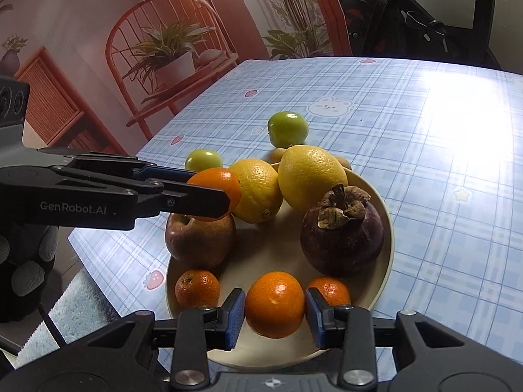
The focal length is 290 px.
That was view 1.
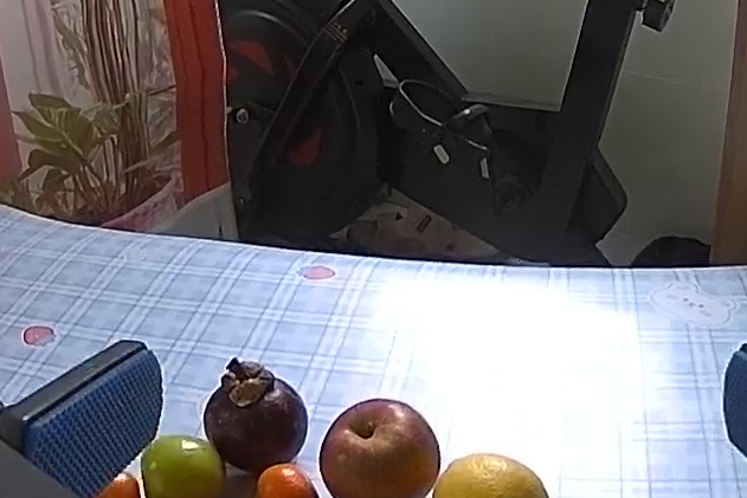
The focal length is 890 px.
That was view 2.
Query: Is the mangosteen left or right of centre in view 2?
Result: Left
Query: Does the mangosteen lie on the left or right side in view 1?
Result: Right
